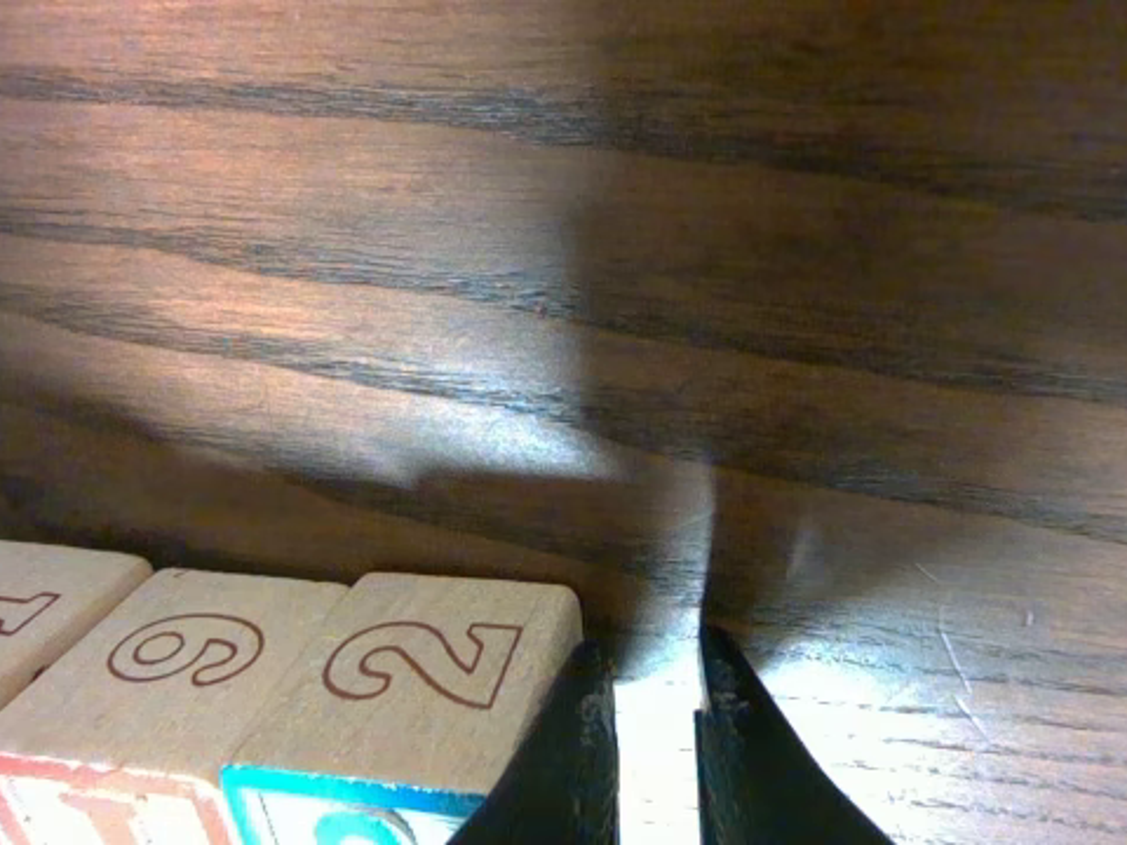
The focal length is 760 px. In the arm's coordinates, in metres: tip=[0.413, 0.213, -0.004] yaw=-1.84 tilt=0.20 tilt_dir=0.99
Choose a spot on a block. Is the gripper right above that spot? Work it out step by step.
Block: at (372, 759)
Going straight down, the gripper lands at: (633, 676)
Offset right in the image ~ -0.019 m
Offset up in the image ~ 0.010 m, after correcting for the viewing angle (in raw pixels, the point is below the landing spot)
Image right, in the arm's axes = (cos(yaw), sin(yaw)) = (cos(-1.84), sin(-1.84)) = (-0.266, -0.964)
Image up, in the arm's axes = (-sin(yaw), cos(yaw)) = (0.964, -0.266)
Move = offset right * image right + offset up * image up = -0.019 * (-0.266, -0.964) + 0.010 * (0.964, -0.266) = (0.015, 0.016) m
Target = tip + move = (0.413, 0.213) + (0.015, 0.016) = (0.428, 0.229) m
Length of the move = sqrt(0.015**2 + 0.016**2) = 0.022 m
Lined up (within 0.02 m)? 0.022 >= 0.02, so no
